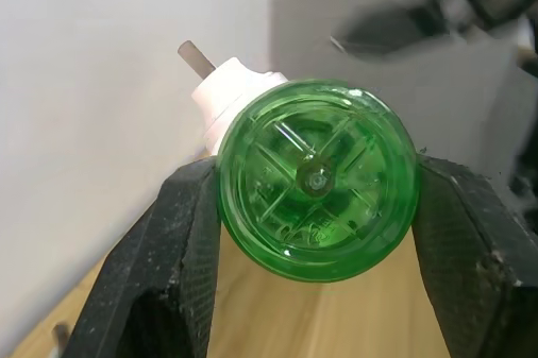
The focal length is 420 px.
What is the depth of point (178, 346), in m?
0.063
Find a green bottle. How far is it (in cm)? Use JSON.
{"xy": [318, 177], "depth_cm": 9.5}
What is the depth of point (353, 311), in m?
0.318
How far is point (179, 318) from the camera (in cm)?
6.1
